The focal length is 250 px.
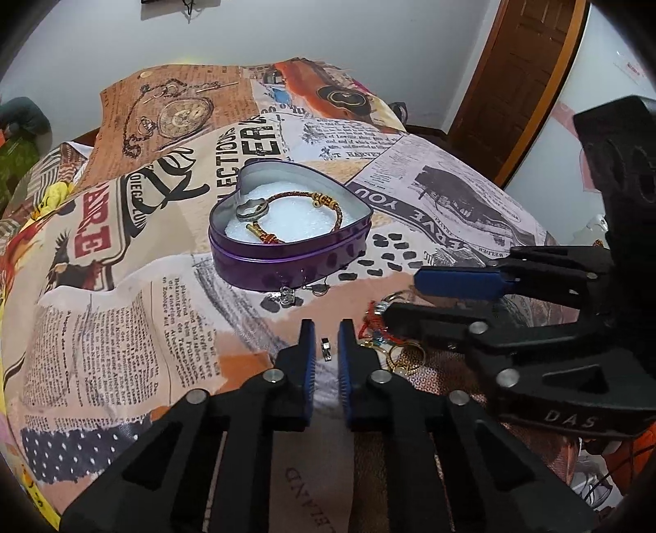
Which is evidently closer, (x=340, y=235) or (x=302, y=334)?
(x=302, y=334)

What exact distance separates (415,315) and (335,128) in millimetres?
285

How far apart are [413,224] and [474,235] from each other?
74 mm

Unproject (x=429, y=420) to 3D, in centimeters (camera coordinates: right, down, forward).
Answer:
(3.0, 4.7, 6.0)

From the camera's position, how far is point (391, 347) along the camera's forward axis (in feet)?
0.39

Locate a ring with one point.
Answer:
[251, 210]

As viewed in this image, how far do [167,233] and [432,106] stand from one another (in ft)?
7.33

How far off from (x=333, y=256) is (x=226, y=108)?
45.8cm

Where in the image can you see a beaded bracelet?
[328, 204]

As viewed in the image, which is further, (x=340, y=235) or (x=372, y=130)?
(x=372, y=130)

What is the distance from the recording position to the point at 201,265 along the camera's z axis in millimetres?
143

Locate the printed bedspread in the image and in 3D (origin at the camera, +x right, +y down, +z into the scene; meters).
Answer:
(122,328), at (-0.129, 0.040, 0.114)

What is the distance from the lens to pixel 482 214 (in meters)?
0.24

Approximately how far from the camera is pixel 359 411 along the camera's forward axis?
66 millimetres

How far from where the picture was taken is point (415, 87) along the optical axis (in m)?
1.48

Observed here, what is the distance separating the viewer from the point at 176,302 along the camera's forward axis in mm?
122

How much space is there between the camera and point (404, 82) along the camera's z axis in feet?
4.67

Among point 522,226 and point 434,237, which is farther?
point 522,226

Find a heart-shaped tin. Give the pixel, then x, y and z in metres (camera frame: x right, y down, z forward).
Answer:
(286, 262), at (-0.022, -0.001, 0.130)

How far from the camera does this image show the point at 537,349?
61mm

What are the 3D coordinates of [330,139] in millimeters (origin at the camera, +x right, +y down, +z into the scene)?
(2, -152, 283)

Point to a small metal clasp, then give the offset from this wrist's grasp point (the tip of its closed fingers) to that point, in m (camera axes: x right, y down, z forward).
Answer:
[325,349], offset (-0.001, 0.007, -0.010)
